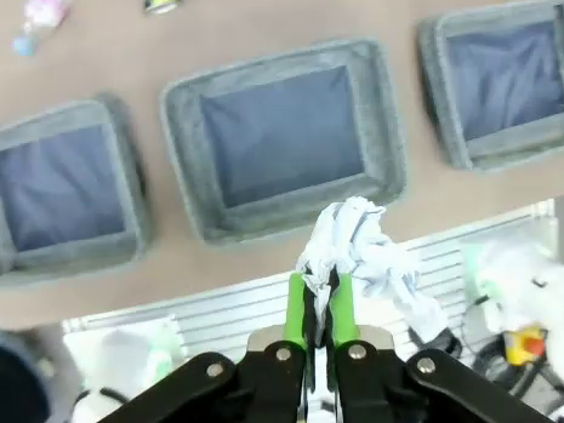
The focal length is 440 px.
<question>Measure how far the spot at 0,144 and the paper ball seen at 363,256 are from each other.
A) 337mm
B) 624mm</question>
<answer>B</answer>
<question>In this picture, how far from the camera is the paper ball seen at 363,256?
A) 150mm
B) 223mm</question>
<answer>A</answer>
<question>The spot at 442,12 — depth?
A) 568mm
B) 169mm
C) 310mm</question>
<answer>A</answer>
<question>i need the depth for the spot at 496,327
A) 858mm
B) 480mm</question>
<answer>A</answer>
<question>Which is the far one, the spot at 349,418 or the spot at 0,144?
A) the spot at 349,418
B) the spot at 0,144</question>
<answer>B</answer>
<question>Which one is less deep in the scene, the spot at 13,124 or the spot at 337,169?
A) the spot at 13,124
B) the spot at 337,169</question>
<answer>A</answer>
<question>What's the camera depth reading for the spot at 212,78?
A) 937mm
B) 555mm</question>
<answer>B</answer>
